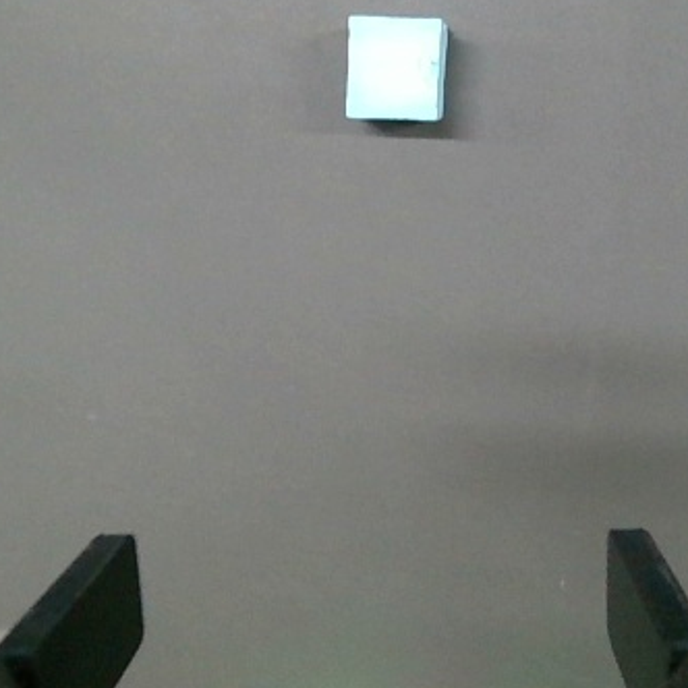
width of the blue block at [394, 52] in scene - 6 cm.
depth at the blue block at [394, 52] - 49 cm.
